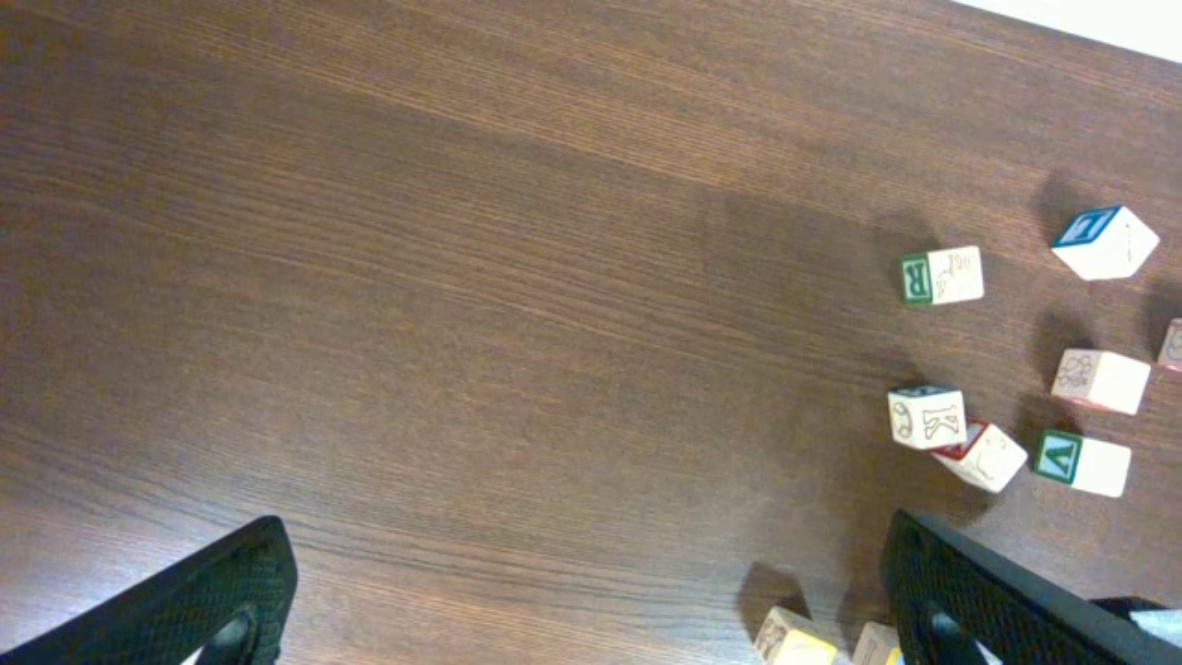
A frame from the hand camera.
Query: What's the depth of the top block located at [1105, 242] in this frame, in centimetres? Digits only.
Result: 34.6
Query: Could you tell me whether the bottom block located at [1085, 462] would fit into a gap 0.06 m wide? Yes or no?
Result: Yes
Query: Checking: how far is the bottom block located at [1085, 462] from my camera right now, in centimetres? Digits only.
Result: 35.0
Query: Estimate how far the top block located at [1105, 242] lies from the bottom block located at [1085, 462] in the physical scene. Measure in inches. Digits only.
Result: 5.1
